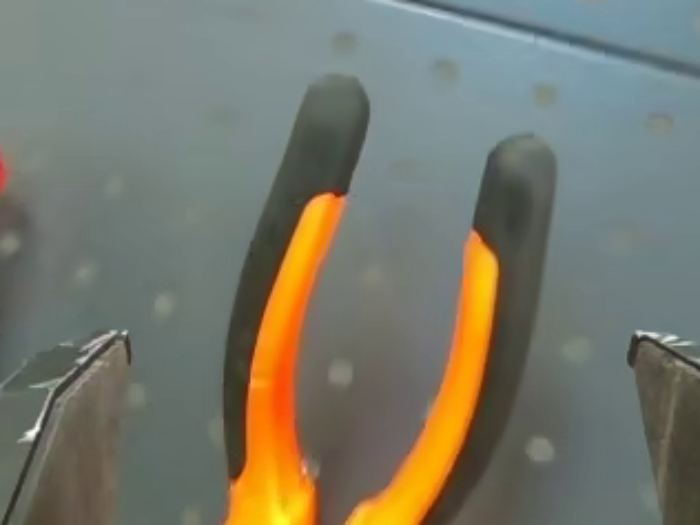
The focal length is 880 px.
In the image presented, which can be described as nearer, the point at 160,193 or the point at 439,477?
the point at 439,477

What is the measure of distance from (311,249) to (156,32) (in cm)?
9.9

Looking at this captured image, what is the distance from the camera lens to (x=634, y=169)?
191 millimetres

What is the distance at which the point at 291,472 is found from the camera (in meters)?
0.172

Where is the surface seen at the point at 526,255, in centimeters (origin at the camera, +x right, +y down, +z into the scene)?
(3.0, -0.1, 14.9)

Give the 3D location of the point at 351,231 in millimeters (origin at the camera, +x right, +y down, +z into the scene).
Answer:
(0, -7, 207)

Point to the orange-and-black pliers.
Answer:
(446, 413)

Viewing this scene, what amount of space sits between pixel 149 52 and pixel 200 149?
3.0 cm

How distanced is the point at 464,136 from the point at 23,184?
0.387 ft

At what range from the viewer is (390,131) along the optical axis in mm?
206

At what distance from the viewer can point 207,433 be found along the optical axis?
0.213m

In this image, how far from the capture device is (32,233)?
231 mm

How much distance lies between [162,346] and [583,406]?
0.102 m

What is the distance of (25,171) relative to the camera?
9.18 inches

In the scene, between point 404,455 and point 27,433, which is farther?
point 404,455

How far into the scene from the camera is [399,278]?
0.203m

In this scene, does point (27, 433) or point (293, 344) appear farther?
point (293, 344)

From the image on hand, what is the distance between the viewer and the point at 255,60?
217mm
